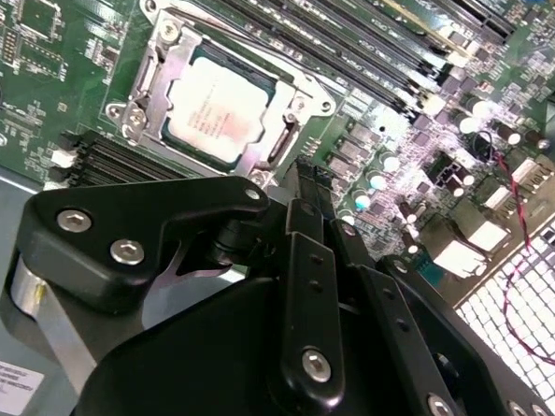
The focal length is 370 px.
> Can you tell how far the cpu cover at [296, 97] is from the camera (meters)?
Roughly 0.181 meters from the viewpoint.
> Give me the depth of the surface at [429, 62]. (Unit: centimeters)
Close to 17.2 centimeters.
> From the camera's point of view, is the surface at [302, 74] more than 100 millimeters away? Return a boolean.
True
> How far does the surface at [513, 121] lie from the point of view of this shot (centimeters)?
19.0 centimeters.
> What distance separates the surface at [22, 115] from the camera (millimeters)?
194 millimeters, roughly.
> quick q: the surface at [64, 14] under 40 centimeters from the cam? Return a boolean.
True
